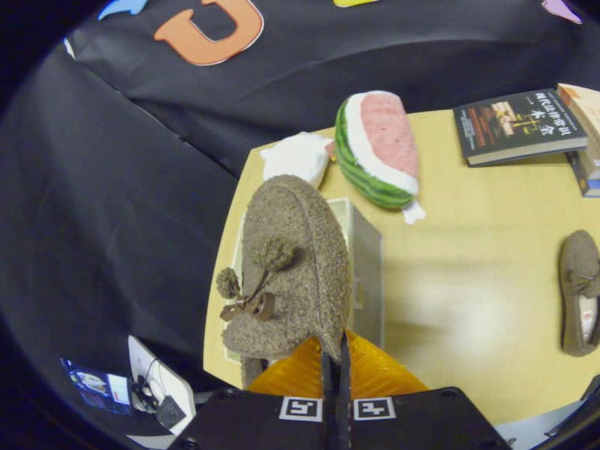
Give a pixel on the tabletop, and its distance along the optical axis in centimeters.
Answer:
(480, 290), 28.9 centimeters

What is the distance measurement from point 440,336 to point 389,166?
12.82 inches

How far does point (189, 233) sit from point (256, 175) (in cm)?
43.0

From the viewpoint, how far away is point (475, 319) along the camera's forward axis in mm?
275

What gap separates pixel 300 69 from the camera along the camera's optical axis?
54.0 cm

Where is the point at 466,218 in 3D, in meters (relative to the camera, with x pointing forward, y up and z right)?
(0.348, 0.013, 0.284)

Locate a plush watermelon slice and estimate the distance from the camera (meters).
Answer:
[378,150], 0.366 meters

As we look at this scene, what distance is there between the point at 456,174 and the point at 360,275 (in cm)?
31.0

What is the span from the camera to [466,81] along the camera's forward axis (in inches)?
16.84

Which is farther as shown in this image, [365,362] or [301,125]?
[301,125]

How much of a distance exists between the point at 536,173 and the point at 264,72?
2.427ft

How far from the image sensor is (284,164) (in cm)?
49.6

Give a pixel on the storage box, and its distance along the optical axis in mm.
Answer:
[367,267], 319 mm

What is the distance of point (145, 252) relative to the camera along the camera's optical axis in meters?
0.77

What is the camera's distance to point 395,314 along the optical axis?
353 millimetres

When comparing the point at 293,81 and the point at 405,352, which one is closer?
the point at 405,352

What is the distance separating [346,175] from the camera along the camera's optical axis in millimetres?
438

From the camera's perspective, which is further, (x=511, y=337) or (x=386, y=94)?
(x=386, y=94)

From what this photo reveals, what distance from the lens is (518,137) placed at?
27.3cm

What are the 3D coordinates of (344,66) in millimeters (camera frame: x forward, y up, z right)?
(504, 485, 93)

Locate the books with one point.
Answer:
[555,135]
